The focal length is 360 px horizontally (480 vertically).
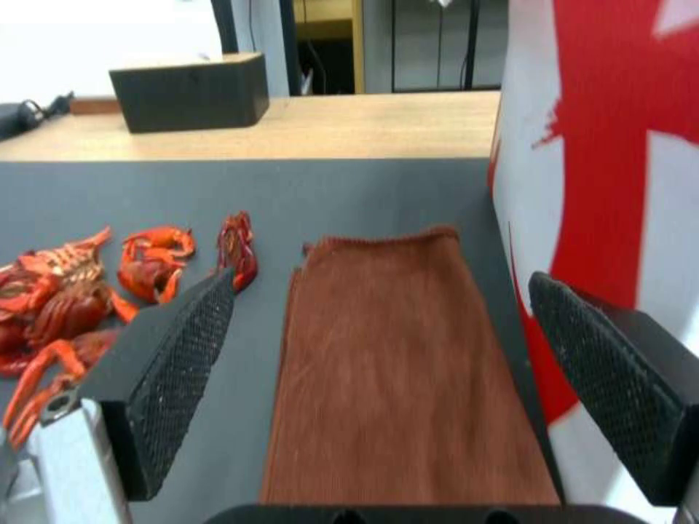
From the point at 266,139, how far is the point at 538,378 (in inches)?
19.03

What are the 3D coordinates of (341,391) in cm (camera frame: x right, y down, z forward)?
(-0.5, 5.5, 20.4)

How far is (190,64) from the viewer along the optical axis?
0.581 m

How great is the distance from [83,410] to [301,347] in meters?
0.171

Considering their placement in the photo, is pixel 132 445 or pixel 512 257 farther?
pixel 512 257

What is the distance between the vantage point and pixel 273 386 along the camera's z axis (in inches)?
9.08

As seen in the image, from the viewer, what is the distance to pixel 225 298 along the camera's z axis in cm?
11.0

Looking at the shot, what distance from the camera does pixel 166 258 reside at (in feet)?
1.016

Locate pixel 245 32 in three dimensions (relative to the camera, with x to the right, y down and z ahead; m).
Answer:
(-0.273, -0.454, 0.915)

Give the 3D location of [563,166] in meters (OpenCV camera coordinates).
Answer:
(0.100, -0.035, 0.165)

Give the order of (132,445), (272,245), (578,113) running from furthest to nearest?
(272,245)
(578,113)
(132,445)

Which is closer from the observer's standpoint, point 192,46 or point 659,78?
point 659,78

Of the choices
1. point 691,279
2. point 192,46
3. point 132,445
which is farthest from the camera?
point 192,46

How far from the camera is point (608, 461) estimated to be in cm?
13.4

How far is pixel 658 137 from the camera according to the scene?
0.110 meters

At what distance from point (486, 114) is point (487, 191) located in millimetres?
232

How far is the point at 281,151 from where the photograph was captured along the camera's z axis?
528 millimetres

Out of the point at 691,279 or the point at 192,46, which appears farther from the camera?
the point at 192,46

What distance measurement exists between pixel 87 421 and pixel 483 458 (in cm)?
16.5

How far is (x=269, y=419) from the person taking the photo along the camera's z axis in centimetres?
21.4

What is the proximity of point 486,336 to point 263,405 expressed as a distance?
145 millimetres

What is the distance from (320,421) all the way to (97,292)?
0.638 feet

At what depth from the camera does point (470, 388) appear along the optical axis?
0.664ft
